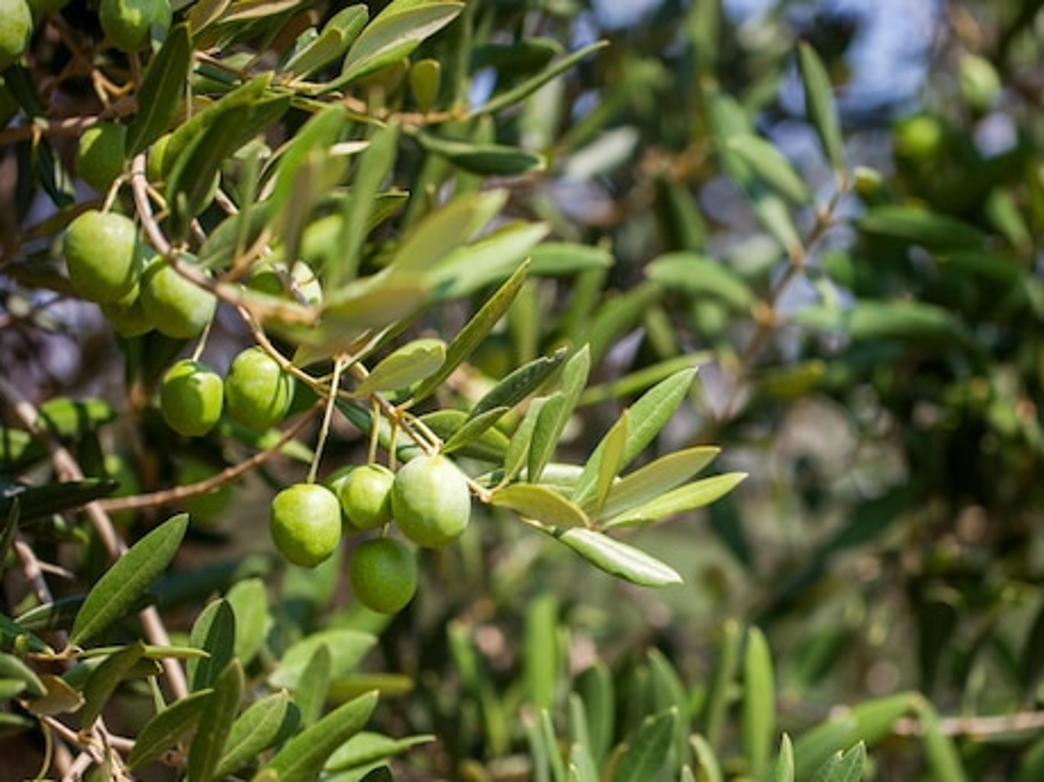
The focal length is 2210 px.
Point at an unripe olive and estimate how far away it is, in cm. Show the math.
Location: (431, 501)
Endpoints: (426, 455), (435, 546)
Span in pixels = sqrt((435 - 426)^2 + (546 - 455)^2) = 91 px
True span: about 1.9 cm
Depth = focal length * true span / span in pixels = 2210 * 1.9 / 91 = 46.1 cm
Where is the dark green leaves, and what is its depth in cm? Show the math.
Location: (128, 580)
Endpoints: (73, 642), (185, 514)
Span in pixels = sqrt((185 - 73)^2 + (642 - 514)^2) = 170 px
True span: about 3.9 cm
Depth = focal length * true span / span in pixels = 2210 * 3.9 / 170 = 50.7 cm
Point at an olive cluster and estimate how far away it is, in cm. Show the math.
Location: (264, 408)
Endpoints: (69, 226), (415, 562)
Span in pixels = sqrt((415 - 69)^2 + (562 - 226)^2) = 482 px
True span: about 10.3 cm
Depth = focal length * true span / span in pixels = 2210 * 10.3 / 482 = 47.2 cm
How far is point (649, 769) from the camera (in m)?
0.60
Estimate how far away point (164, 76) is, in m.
0.47
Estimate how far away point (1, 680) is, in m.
0.46
